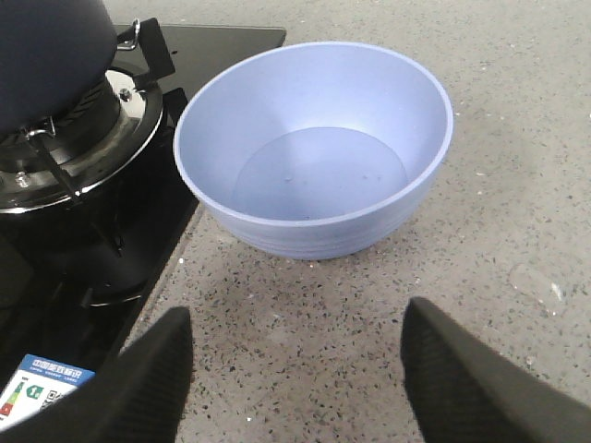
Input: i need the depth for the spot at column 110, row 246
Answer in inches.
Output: 11.6 inches
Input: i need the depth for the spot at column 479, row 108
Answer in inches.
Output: 13.3 inches
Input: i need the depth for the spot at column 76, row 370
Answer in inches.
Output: 9.5 inches
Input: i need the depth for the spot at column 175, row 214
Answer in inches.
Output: 12.0 inches
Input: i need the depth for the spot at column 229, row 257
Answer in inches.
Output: 11.0 inches
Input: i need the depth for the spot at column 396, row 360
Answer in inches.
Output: 8.9 inches
